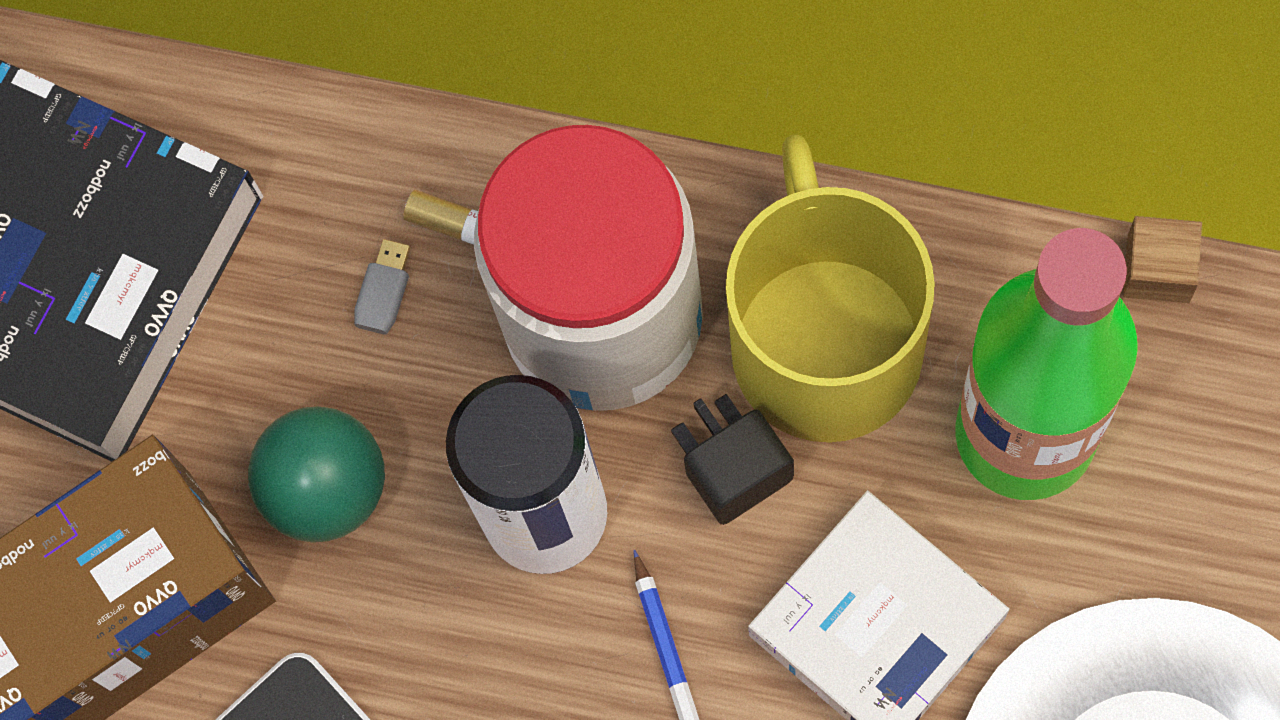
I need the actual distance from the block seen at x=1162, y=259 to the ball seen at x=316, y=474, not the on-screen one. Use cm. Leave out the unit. 36.3
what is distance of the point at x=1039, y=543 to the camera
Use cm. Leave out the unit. 113.6
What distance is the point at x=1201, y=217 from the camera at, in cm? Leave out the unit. 192.6
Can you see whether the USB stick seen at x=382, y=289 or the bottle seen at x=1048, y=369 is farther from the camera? USB stick
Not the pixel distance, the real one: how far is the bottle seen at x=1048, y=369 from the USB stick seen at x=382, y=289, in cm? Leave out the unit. 32.2
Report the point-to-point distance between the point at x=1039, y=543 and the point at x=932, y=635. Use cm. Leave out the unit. 6.9
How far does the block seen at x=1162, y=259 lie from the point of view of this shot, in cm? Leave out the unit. 113.7
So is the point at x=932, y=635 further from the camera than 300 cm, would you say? No
